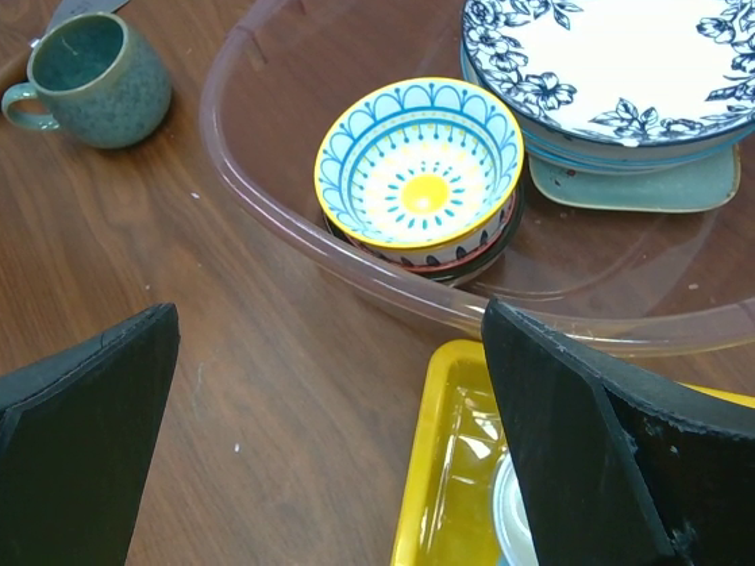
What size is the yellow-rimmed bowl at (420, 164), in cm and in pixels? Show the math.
Actual span ≈ 12.1 cm
Opposite edges: (335, 223), (505, 107)
Span in pixels = √((505 − 335)² + (223 − 107)²) = 206 px
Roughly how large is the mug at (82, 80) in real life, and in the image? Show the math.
Actual span ≈ 11.8 cm
Opposite edges: (34, 49), (154, 128)
Span in pixels = √((154 − 34)² + (128 − 49)²) = 144 px
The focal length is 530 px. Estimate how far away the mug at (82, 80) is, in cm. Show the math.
Distance from the camera = focal length × actual span ÷ span in pixels = 530 × 11.8 ÷ 144 = 43.4 cm
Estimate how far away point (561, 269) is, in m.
0.373
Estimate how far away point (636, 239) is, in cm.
37.0
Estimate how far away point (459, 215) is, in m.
0.335
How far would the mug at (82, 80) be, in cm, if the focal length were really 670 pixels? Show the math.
Distance from the camera = focal length × actual span ÷ span in pixels = 670 × 11.8 ÷ 144 = 54.9 cm
